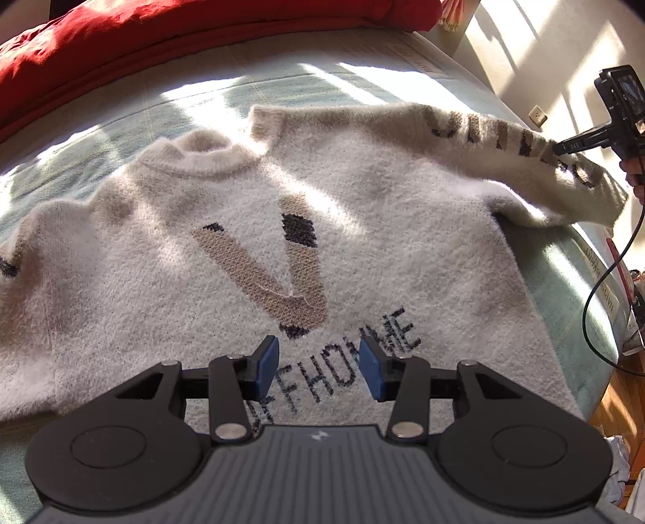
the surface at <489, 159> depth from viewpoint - 31.8 centimeters
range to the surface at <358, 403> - 19.7 centimeters
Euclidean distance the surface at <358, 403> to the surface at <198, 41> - 58.7 centimeters
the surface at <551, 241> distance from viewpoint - 33.8 centimeters
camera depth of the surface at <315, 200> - 26.7 centimeters
